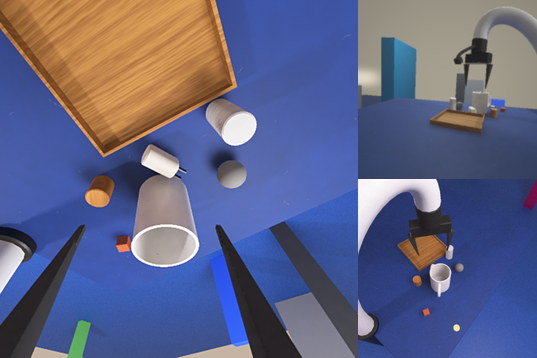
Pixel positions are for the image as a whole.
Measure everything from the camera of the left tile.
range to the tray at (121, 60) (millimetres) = 182
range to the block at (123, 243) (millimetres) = 323
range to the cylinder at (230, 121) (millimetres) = 164
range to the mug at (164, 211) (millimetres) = 203
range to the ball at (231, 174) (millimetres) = 239
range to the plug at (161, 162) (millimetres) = 224
